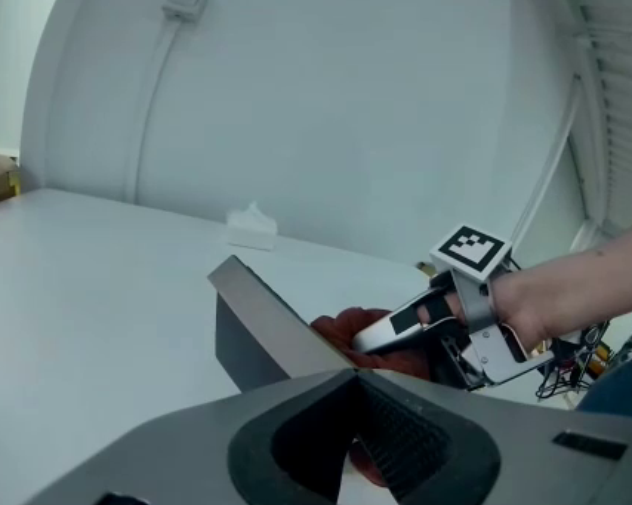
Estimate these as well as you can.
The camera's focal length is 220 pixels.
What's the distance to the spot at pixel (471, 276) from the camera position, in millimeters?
168 millimeters
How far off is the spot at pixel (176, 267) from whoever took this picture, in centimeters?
32.4 centimeters
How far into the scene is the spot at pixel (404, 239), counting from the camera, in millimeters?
827 millimeters
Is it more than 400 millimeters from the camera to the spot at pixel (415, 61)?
yes
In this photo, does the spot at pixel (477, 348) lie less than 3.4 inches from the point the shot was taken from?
no
